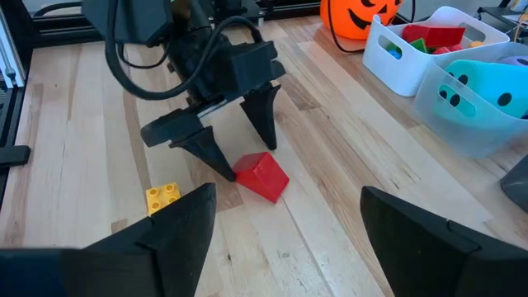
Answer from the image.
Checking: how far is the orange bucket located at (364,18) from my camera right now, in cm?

Approx. 50.4 centimetres.

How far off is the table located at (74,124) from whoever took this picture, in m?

Approx. 0.349 metres.

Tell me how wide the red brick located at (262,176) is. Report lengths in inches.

Approx. 1.7 inches.

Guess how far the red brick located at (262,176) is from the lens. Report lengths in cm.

Approx. 28.3 centimetres.

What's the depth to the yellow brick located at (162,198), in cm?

Approx. 26.7 centimetres.

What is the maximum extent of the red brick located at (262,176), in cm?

Approx. 6.2 centimetres.

